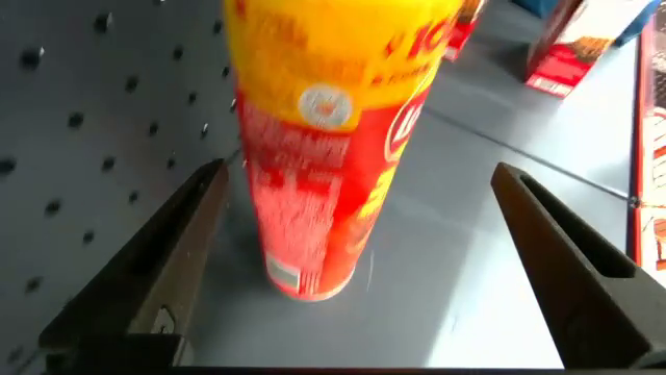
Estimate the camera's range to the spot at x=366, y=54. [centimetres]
That's 7.7 centimetres.
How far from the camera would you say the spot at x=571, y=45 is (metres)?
It's about 0.332 metres away.
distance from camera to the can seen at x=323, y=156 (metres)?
The can seen at x=323, y=156 sits about 0.106 metres away.
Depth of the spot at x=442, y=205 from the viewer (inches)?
The camera is 11.0 inches from the spot at x=442, y=205.
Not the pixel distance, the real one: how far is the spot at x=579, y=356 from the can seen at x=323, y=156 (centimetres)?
~8.4 centimetres
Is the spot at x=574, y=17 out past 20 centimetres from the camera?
yes
